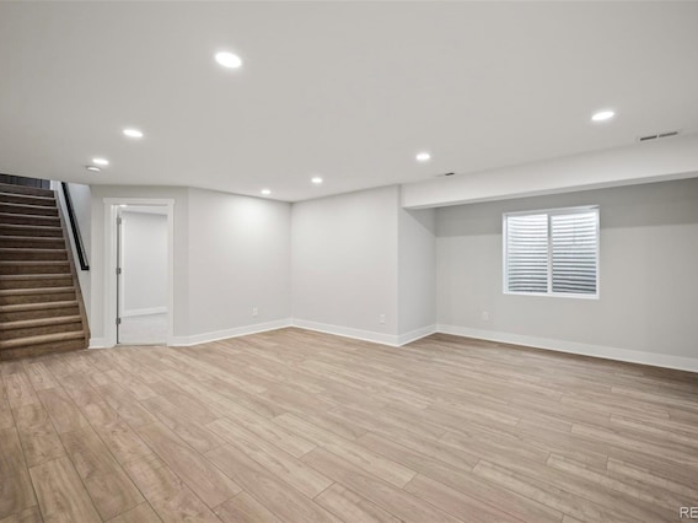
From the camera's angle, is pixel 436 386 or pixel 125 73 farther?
pixel 436 386

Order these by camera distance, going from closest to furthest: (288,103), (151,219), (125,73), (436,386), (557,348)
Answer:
1. (125,73)
2. (288,103)
3. (436,386)
4. (557,348)
5. (151,219)

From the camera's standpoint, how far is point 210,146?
3.40 meters

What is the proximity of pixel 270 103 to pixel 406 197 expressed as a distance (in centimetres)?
296

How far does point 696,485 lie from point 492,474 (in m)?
1.16

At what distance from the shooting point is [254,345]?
16.7 feet

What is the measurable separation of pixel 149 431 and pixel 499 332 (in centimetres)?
466

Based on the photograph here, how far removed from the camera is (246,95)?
2.31 metres

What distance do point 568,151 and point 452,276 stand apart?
8.83ft

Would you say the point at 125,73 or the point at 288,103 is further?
the point at 288,103

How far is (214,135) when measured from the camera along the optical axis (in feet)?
10.1

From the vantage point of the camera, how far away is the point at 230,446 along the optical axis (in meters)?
2.36

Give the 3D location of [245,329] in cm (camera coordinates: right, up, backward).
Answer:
(-181, -120, -585)

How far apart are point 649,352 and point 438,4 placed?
4684mm

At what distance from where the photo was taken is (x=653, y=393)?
3.03m

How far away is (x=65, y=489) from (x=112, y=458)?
0.95 feet

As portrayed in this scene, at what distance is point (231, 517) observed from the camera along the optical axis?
1.70 meters

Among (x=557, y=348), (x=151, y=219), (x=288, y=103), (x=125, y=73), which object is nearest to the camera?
(x=125, y=73)

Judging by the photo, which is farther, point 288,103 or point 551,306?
point 551,306

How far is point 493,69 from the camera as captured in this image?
6.29 feet

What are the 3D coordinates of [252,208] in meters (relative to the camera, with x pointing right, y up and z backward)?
(-1.74, 0.97, -6.04)

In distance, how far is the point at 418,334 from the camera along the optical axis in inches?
211

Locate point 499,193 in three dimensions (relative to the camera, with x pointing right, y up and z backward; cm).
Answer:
(195, 88, -410)
